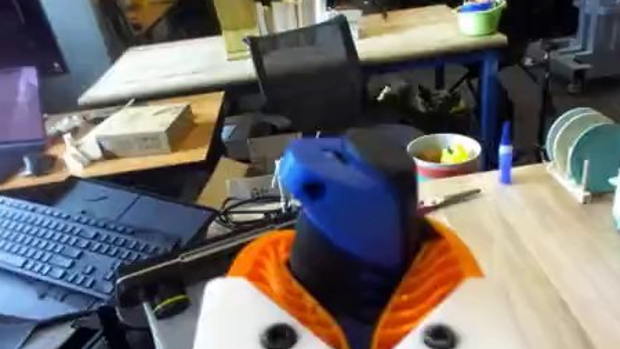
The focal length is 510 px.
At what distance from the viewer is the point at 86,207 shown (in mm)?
883

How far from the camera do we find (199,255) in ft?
0.955

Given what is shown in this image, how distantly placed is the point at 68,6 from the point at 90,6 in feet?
0.339

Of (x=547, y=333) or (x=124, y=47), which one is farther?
(x=124, y=47)

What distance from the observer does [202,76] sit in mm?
1926

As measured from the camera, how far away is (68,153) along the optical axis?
1.452m

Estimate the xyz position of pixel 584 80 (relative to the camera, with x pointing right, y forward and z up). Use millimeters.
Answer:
(1761, 3128, 605)

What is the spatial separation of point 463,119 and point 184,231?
6.350 ft

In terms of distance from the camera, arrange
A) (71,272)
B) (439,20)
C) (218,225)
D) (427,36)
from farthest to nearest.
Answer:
(439,20), (427,36), (218,225), (71,272)

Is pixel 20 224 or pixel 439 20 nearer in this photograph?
pixel 20 224

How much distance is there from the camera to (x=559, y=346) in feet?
1.887

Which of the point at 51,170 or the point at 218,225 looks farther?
the point at 51,170

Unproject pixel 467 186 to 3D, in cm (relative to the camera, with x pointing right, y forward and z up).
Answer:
(29.8, 93.5, -2.3)

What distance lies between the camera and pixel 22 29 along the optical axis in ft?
5.320

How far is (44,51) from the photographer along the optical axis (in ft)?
5.383

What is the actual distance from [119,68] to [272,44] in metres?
0.702

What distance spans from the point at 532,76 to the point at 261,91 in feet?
6.808

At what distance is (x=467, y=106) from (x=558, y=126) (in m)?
1.679

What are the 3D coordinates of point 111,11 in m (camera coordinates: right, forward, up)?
(-1.136, 3.051, 0.937)

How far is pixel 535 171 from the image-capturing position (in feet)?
3.135

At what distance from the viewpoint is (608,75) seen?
3.065 meters

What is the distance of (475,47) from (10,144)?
63.07 inches

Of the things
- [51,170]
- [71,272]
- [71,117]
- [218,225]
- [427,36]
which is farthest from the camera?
[427,36]
